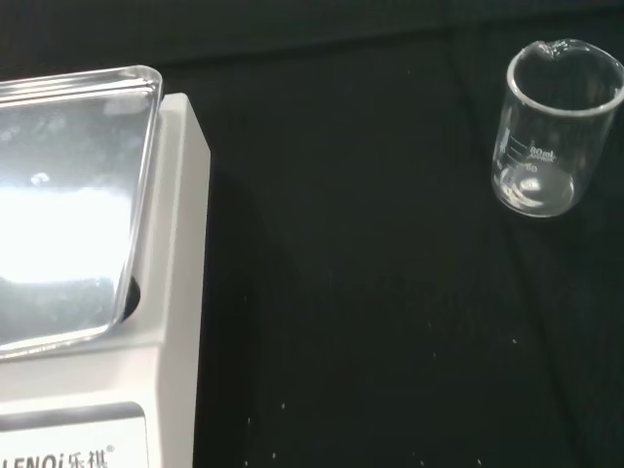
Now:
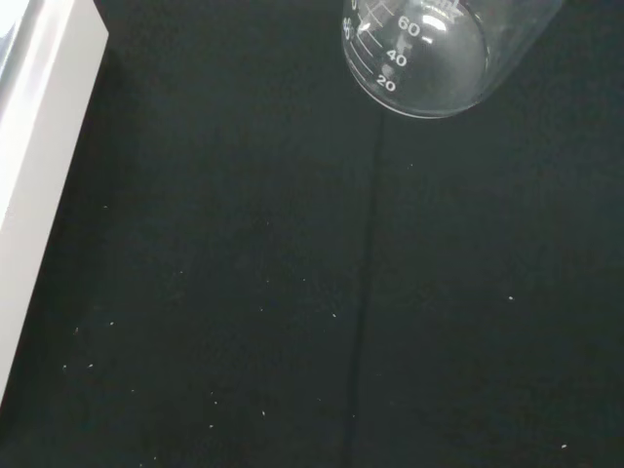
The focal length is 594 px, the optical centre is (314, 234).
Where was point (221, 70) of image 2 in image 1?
[317, 154]
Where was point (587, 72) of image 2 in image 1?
out of view
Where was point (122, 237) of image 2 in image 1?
[269, 320]
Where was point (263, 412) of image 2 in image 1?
[479, 463]
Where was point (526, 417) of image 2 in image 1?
out of view
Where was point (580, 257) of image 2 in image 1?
out of view
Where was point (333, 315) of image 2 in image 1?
[513, 343]
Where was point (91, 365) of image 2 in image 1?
[274, 456]
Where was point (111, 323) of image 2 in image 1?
[282, 405]
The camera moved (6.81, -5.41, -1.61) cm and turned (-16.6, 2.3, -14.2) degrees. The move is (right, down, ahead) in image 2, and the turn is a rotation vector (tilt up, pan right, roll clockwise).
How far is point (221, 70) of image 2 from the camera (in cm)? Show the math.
Same point in image 1: (317, 154)
Lens distortion: small
With the camera's turn undone = (317, 154) rotated by (16.6, -2.3, 14.2) degrees = (336, -31)
Parallax in x = 336 - 221 = 115 px
Pixels from centre = 336 - 314 = 22 px
Depth = (focal length * move right - pixels from centre * move ahead) / parallax = (594 * 6.81 - 22 * (-1.61)) / 115 = (4045.14 - (-35.42)) / 115 = 4080.56 / 115 = 35.5 cm
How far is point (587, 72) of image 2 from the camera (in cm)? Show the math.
Same point in image 1: out of view, so can't triangulate
Depth ≈ 36.8 cm
